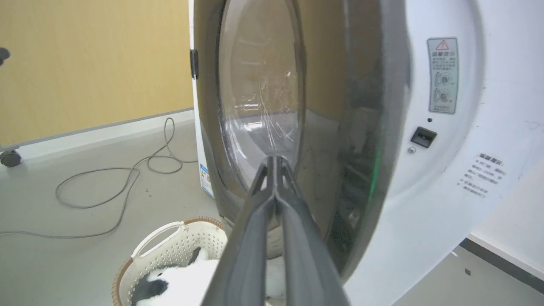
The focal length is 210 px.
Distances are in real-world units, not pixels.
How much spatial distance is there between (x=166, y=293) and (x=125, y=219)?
1.183 feet

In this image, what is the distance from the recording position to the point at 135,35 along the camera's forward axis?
84.2 centimetres

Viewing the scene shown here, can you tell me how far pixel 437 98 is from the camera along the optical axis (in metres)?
0.23

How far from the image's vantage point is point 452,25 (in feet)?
0.65

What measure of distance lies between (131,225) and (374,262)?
663 millimetres

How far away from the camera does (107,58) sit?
2.681 ft

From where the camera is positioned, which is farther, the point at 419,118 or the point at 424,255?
the point at 424,255

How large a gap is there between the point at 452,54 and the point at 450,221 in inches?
7.61

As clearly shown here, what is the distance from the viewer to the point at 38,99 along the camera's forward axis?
723mm

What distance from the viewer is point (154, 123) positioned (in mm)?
1079

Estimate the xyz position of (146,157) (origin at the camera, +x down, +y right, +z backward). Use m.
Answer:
(0.024, -0.536, -0.896)

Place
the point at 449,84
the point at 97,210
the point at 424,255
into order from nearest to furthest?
the point at 449,84 → the point at 424,255 → the point at 97,210

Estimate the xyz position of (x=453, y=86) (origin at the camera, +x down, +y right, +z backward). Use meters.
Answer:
(-0.070, 0.196, -0.217)

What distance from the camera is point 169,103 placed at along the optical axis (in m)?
1.08

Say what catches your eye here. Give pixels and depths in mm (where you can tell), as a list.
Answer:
- latch socket [424,137]: 252 mm
- door [315,106]

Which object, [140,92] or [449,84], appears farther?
[140,92]

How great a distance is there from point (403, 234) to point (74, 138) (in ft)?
3.90

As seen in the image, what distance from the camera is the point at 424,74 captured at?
0.23 metres
